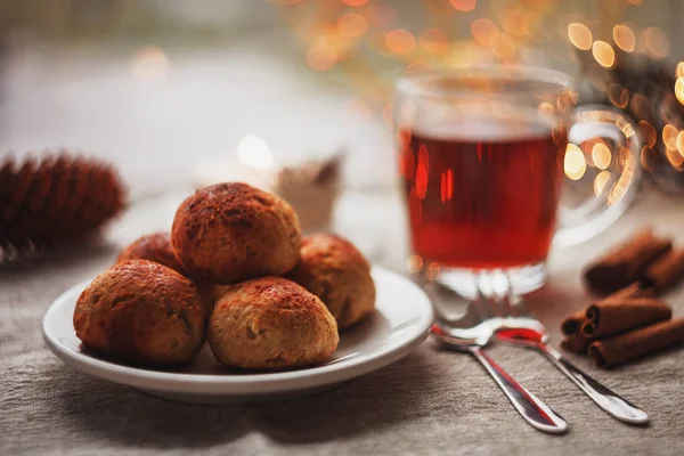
A gripper closing on the glass mug at (x=503, y=171) needs an opening of about 11.9 cm.
The image puts the cinnamon stick at (x=626, y=261) at a depth of 73.0 cm.
To fit around the round pastry ball at (x=141, y=315), the fingers should spread 5.3 cm.
Of the glass mug at (x=503, y=171) and the round pastry ball at (x=141, y=315), the one nearer the lens is the round pastry ball.
The physical length of the white ceramic plate at (x=249, y=387) comes to roughly 15.0 cm.
